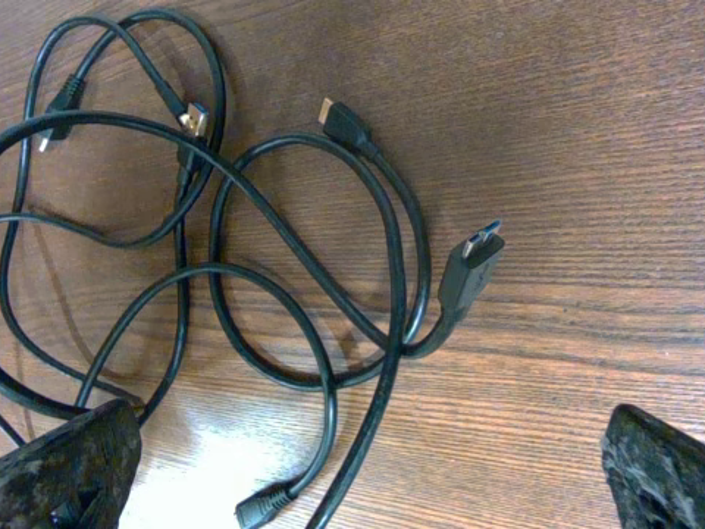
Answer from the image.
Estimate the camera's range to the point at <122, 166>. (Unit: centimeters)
Roughly 30.0 cm
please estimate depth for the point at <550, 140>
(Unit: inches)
Roughly 6.8 in
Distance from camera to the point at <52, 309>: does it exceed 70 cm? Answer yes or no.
No
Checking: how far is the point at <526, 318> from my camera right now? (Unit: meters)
Roughly 0.179 m
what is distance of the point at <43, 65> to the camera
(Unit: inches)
Roughly 13.3 in
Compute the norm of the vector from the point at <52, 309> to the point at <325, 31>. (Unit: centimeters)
Roughly 27.6 cm
